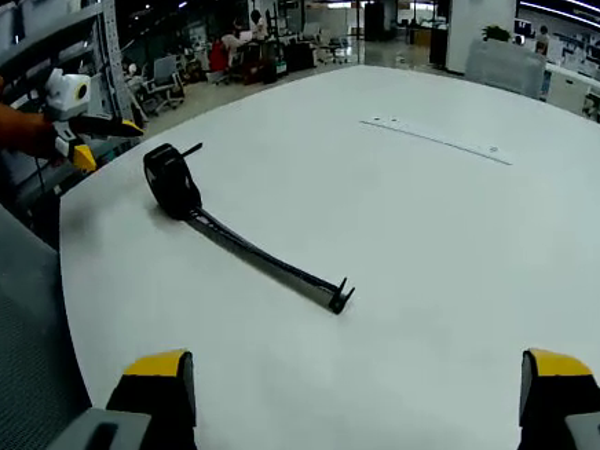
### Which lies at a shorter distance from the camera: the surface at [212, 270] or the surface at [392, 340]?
The surface at [392, 340].

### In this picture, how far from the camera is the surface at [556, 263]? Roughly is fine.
About 21 cm.

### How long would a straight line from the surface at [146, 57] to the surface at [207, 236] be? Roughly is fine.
About 607 cm.

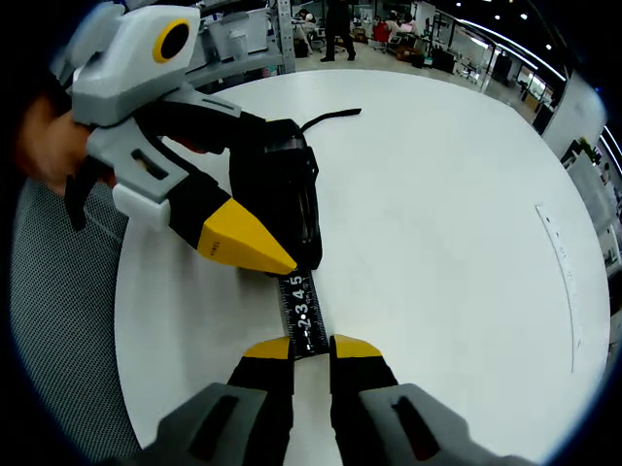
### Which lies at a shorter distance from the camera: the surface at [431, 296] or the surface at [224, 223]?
The surface at [224, 223].

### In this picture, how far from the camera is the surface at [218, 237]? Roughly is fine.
About 8 cm.

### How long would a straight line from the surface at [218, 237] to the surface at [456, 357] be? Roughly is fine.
About 18 cm.

